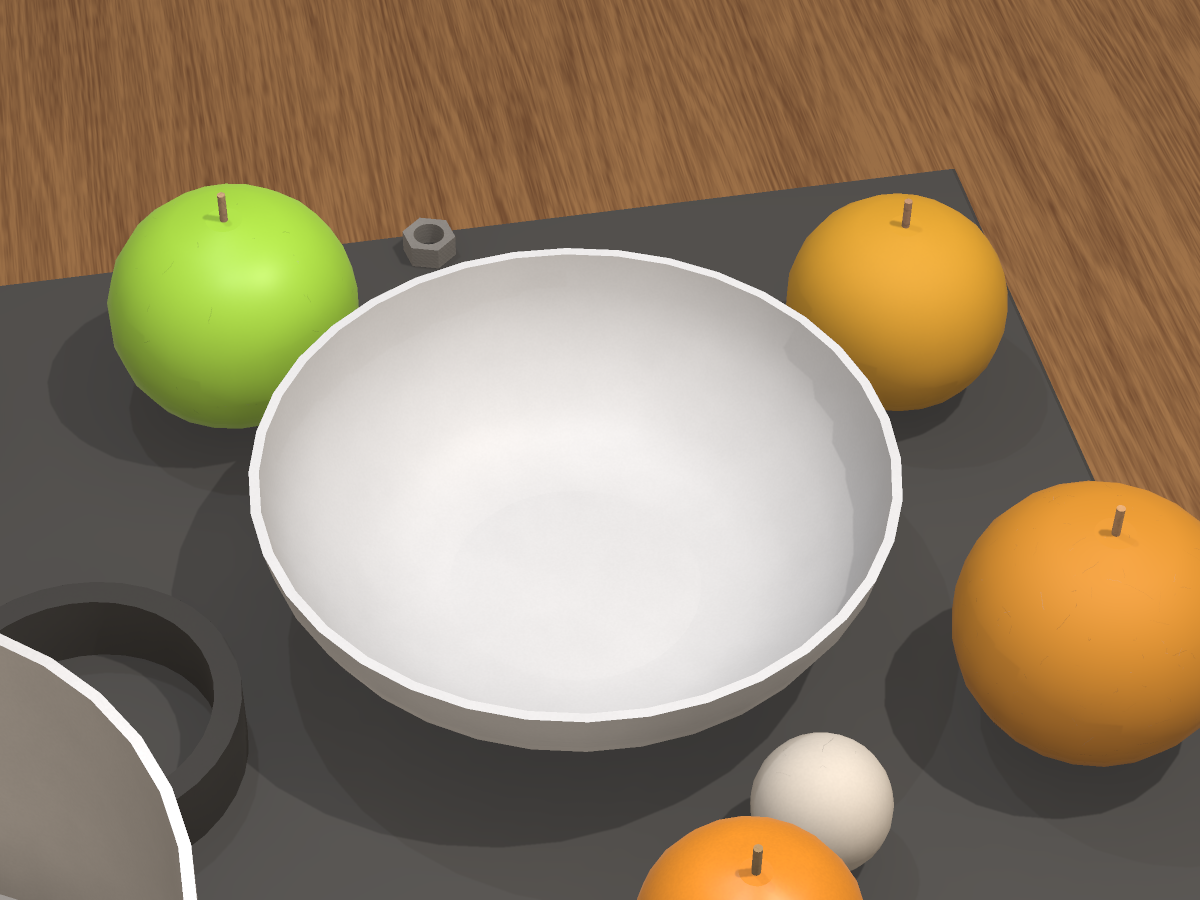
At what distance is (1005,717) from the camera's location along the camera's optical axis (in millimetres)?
764

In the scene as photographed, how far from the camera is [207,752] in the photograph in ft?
2.495

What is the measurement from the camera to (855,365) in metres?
0.826

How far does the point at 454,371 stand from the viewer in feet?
2.836

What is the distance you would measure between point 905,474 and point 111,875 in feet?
0.972

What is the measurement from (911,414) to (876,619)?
0.296 ft

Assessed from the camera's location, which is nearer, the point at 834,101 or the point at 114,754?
the point at 114,754

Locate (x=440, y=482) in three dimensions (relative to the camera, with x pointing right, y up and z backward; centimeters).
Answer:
(-5.0, -1.0, -85.5)

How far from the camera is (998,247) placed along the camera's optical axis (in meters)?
2.008

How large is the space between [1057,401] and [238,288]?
0.892 feet

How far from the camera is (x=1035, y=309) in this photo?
1.961m

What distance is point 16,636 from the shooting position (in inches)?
31.39

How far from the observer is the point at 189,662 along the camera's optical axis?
80.1 cm

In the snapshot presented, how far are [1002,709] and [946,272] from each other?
15.5cm

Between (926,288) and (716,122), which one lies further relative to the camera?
(716,122)

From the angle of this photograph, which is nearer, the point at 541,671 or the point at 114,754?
the point at 114,754

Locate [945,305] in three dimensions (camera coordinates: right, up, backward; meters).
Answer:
(0.108, 0.045, -0.847)

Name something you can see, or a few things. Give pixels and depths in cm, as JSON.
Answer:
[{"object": "ball", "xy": [827, 793], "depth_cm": 73.6}, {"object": "bowl", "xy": [575, 496], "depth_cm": 85.8}]
